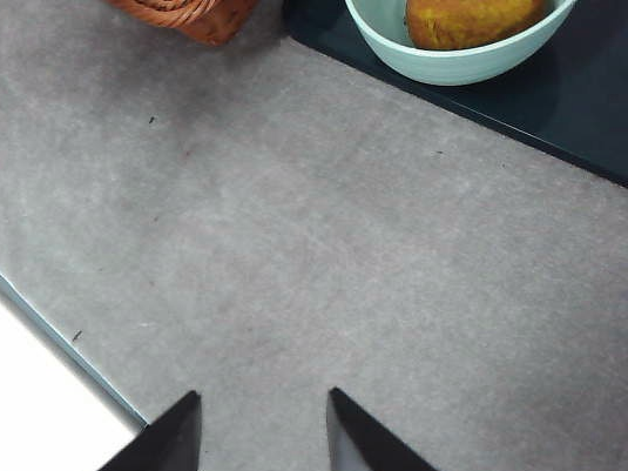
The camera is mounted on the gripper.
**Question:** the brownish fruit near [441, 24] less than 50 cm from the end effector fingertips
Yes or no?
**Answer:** Yes

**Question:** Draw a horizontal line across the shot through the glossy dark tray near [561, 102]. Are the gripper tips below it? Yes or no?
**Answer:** Yes.

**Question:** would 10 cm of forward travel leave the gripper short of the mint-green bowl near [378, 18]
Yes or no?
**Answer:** Yes

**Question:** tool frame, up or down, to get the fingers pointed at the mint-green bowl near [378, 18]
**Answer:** The gripper should go up.

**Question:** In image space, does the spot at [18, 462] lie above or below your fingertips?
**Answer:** In the image, the spot at [18, 462] is below the fingertips.

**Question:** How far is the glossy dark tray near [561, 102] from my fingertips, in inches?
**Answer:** My estimate: 10.1 in.

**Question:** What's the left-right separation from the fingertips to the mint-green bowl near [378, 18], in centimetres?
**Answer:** Roughly 6.5 cm to the right.

